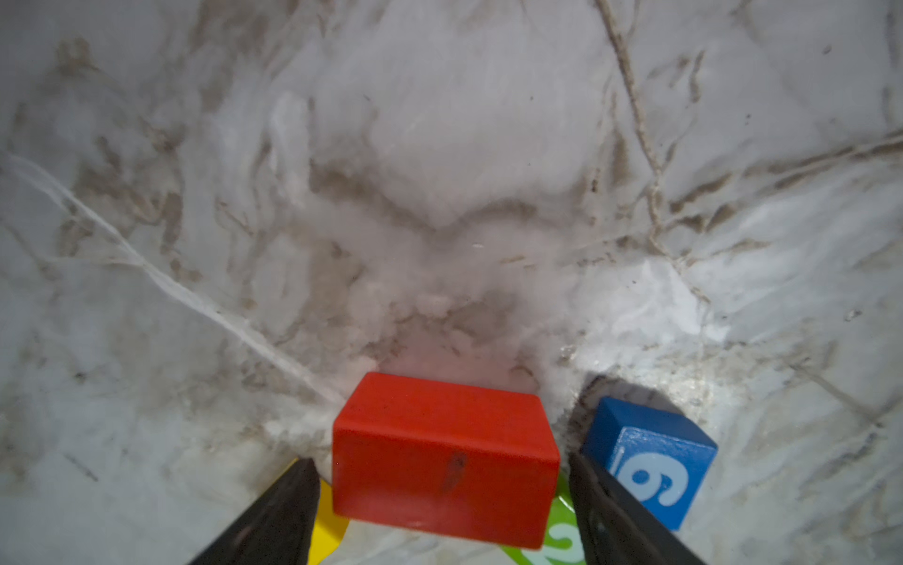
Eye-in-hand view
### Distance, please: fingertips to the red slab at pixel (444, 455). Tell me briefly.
Estimated at 1.5 cm.

